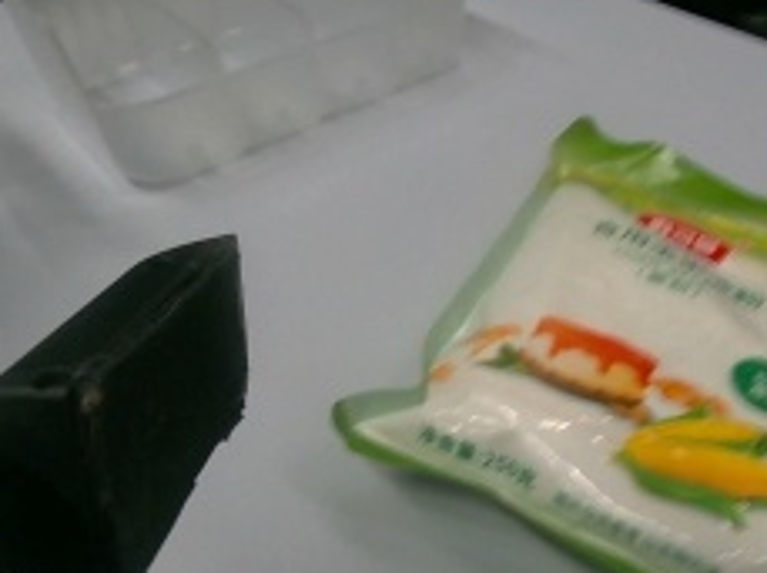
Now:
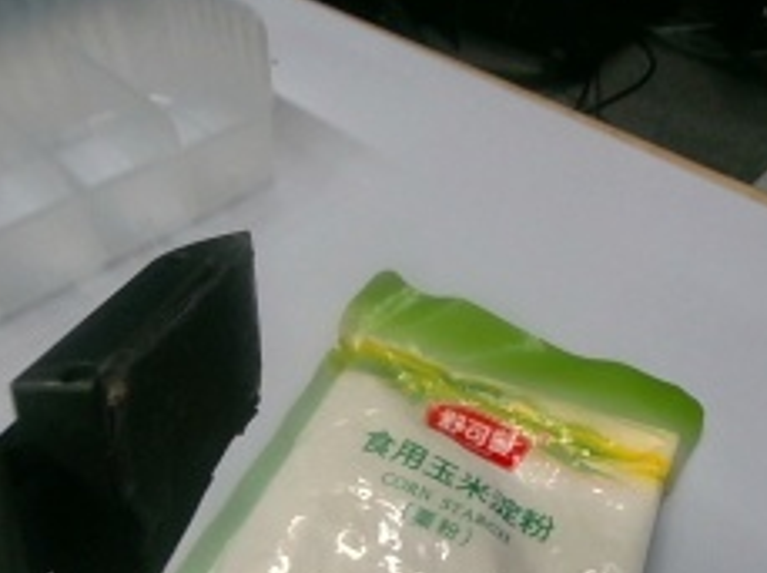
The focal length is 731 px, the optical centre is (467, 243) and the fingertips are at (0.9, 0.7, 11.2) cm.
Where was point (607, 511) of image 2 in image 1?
out of view
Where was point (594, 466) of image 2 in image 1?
out of view
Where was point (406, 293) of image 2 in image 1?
[604, 137]
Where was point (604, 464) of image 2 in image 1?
out of view
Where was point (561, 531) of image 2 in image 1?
out of view
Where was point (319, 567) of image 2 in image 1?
[578, 298]
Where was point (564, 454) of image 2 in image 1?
[764, 255]
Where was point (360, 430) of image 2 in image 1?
[587, 220]
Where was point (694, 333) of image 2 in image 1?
out of view
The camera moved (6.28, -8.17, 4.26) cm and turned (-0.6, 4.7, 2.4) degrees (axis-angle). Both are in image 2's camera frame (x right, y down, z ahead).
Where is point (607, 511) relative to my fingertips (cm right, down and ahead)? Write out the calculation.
Match in image 1: out of view, so can't triangulate
Estimated depth ≈ 25.2 cm
Right of the camera = (x - centre x) × depth / focal length = (607 - 467) × 25.2 / 731 = 4.8 cm
Down from the camera = (y - centre y) × depth / focal length = (511 - 243) × 25.2 / 731 = 9.2 cm
From the fingertips = (right, down, depth) - fingertips = (4.8, 9.2, 25.2) - (0.9, 0.7, 11.2) = (3.9, 8.5, 14.0) cm
Between the fingers? no
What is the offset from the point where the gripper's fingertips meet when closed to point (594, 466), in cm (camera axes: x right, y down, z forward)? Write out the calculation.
Match in image 1: out of view, so can't triangulate
Estimated depth ≈ 26.7 cm
Right of the camera = (x - centre x) × depth / focal length = (594 - 467) × 26.7 / 731 = 4.6 cm
Down from the camera = (y - centre y) × depth / focal length = (466 - 243) × 26.7 / 731 = 8.1 cm
From the fingertips = (right, down, depth) - fingertips = (4.6, 8.1, 26.7) - (0.9, 0.7, 11.2) = (3.7, 7.4, 15.5) cm
Between the fingers? no
